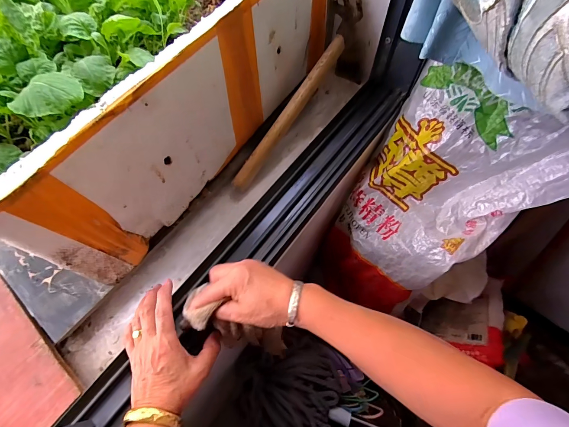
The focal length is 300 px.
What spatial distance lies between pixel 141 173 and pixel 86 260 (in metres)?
0.120

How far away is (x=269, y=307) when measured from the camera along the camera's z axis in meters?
0.312

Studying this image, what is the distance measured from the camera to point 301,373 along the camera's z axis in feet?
2.195

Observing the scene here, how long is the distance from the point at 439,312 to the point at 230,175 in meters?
0.721

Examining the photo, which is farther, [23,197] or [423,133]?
[423,133]

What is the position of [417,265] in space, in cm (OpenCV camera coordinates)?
(21.5, 8.4, 47.9)

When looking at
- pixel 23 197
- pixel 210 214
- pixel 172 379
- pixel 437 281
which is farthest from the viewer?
pixel 437 281

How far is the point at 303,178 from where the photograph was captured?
511mm

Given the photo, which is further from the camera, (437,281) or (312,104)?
(437,281)

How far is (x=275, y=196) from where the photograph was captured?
19.56 inches

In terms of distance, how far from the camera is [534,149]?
0.383 m

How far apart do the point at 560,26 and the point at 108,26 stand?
48.9 centimetres

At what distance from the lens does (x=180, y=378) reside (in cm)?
33.6

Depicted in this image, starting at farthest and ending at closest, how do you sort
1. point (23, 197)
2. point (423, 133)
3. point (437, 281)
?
1. point (437, 281)
2. point (423, 133)
3. point (23, 197)

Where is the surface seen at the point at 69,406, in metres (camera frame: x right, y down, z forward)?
(-0.264, 0.237, 0.363)

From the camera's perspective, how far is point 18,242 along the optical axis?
272 millimetres

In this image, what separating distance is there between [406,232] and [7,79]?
58.7 centimetres

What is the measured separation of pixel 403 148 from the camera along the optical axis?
50.1 cm

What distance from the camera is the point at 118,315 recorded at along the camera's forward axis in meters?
0.445

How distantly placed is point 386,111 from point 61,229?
0.540 meters

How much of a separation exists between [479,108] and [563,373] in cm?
142.4

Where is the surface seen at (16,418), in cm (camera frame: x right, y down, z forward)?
(-32.4, 24.8, 36.0)

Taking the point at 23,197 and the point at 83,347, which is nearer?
the point at 23,197
